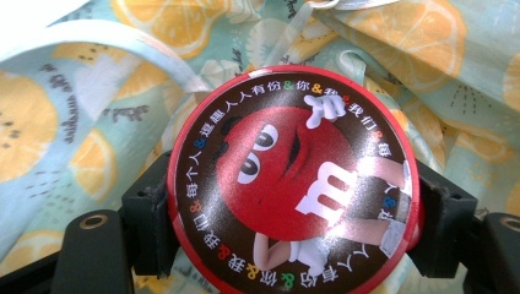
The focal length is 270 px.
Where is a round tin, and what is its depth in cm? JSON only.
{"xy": [293, 183], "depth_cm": 7.0}
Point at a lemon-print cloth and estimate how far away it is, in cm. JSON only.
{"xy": [61, 159], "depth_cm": 11.1}
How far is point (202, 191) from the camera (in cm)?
7.1
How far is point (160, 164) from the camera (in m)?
0.10
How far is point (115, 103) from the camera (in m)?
0.10
